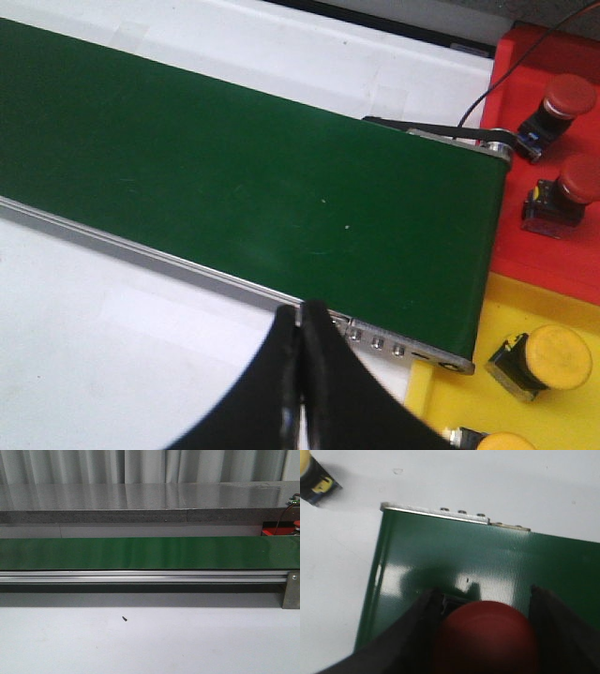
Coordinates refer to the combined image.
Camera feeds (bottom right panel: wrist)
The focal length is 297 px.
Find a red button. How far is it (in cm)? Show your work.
Location: (485, 643)
Opposite edges: (431, 650), (537, 650)
Size in pixels = 537 - 431 = 106 px
Physical size ≈ 3.7 cm
Depth = focal length × physical size / size in pixels = 297 × 3.7 / 106 = 10.4 cm
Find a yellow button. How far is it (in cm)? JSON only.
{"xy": [302, 465], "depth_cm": 20.9}
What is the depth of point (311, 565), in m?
0.265
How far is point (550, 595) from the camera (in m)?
0.112
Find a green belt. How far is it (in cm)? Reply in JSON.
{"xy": [581, 585], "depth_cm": 22.9}
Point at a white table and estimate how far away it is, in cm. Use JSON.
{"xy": [503, 458], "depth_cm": 30.6}
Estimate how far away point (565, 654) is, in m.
0.086
